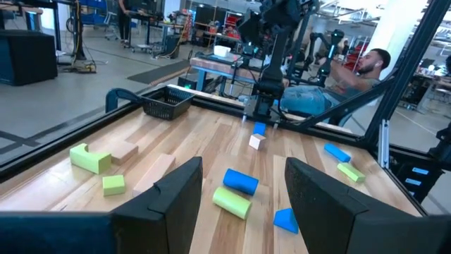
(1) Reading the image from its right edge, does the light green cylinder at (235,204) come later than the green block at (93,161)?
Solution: No
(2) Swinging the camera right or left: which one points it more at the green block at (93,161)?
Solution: Left
